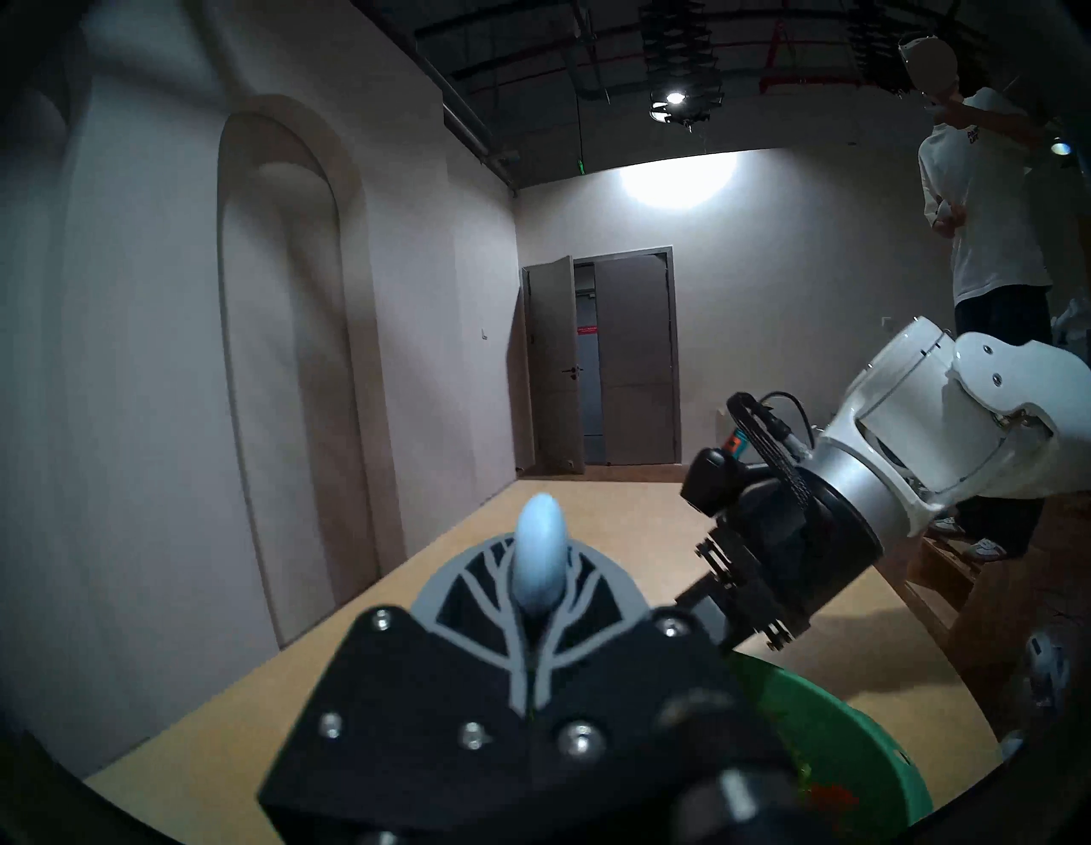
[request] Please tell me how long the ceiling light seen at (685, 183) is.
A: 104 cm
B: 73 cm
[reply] A: 104 cm
